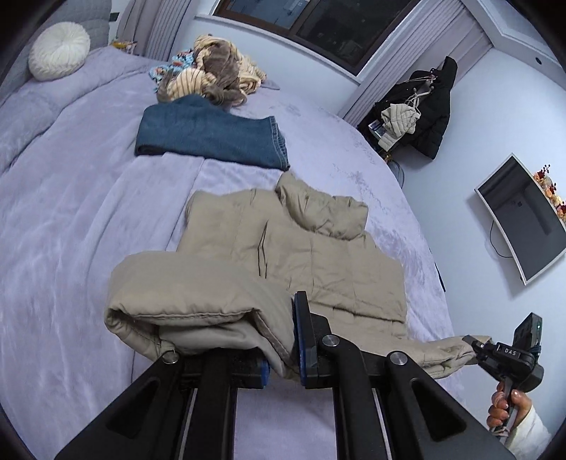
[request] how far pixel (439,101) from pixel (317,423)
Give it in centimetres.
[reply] Somewhere around 210.7 centimetres.
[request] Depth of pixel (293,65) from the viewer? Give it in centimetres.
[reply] 134.4 centimetres or so.
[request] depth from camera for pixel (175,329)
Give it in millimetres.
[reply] I'd say 67 millimetres.
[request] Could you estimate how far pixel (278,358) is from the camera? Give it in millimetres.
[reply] I'd estimate 77 millimetres.
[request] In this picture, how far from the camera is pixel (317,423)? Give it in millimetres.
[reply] Roughly 267 millimetres from the viewpoint.
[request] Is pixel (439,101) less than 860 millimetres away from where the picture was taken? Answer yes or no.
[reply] No.
